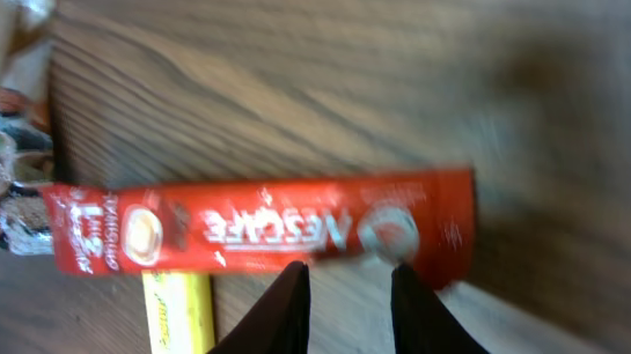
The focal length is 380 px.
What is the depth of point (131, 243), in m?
0.123
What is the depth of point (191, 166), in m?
0.141
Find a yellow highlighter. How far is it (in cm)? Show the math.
Pixel: (176, 290)
Endpoints: (148, 315), (211, 309)
Span in the image = √((211 − 148)² + (315 − 309)²) = 63 px
Actual span ≈ 2.4 cm
Distance = focal length × actual span / span in the image = 380 × 2.4 / 63 = 14.5 cm
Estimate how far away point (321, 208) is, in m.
0.104
